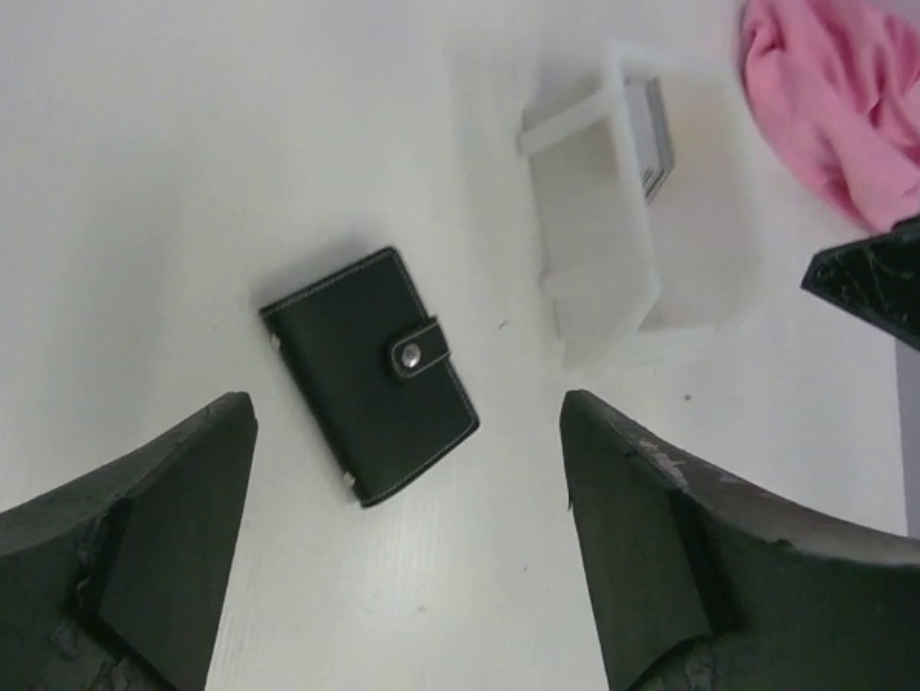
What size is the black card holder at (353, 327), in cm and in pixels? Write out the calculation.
Physical span ≈ 10.3 cm
Edges: (327, 278), (427, 466)
Span in pixels = √((427 − 327)² + (466 − 278)²) = 213 px
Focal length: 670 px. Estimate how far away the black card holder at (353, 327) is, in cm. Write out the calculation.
Depth = focal length × physical span ÷ span in pixels = 670 × 10.3 ÷ 213 = 32.4 cm
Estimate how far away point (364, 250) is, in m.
0.34
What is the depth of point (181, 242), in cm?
29.2
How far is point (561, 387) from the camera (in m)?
0.40
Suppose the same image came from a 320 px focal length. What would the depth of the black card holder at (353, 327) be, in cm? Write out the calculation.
Depth = focal length × physical span ÷ span in pixels = 320 × 10.3 ÷ 213 = 15.5 cm
